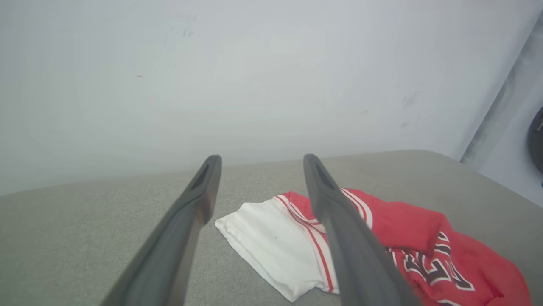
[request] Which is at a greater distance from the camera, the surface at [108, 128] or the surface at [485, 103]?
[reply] The surface at [485, 103]
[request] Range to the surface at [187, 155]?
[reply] 556 mm
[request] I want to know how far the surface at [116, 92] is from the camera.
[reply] 442 mm
